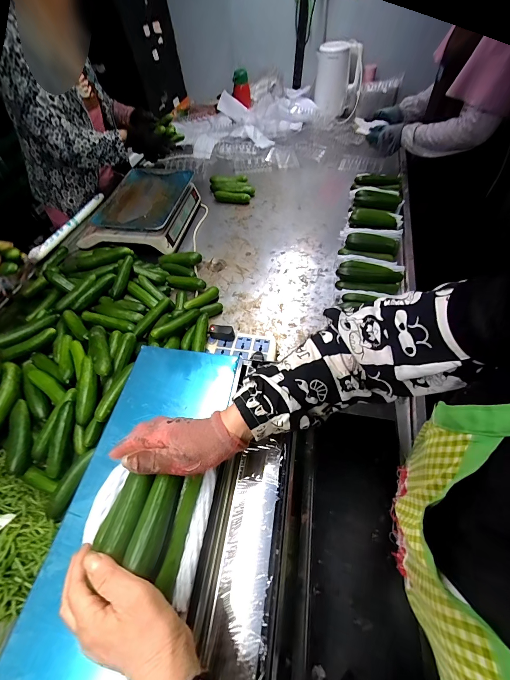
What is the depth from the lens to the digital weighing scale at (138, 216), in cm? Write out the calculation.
Opposite edges: (77, 246), (193, 173)
Real span across the line of sight ≈ 44.6 cm
Span in pixels = √((193 - 77)² + (246 - 173)²) = 137 px
Focal length ≈ 290 px
Depth = focal length × real span / span in pixels = 290 × 44.6 / 137 = 94.4 cm
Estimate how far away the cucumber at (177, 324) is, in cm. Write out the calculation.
Opposite edges: (149, 339), (200, 311)
Real span across the line of sight ≈ 13.0 cm
Span in pixels = √((200 - 149)² + (339 - 311)²) = 58 px
Depth = focal length × real span / span in pixels = 290 × 13.0 / 58 = 65.0 cm
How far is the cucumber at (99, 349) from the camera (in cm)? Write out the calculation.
Opposite edges: (94, 326), (103, 377)
Real span across the line of sight ≈ 10.6 cm
Span in pixels = √((103 - 94)² + (377 - 326)²) = 52 px
Depth = focal length × real span / span in pixels = 290 × 10.6 / 52 = 59.1 cm
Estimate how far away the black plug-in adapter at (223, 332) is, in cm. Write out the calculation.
Opposite edges: (208, 332), (235, 334)
Real span across the line of sight ≈ 6.1 cm
Span in pixels = √((235 - 208)² + (334 - 332)²) = 27 px
Depth = focal length × real span / span in pixels = 290 × 6.1 / 27 = 65.5 cm
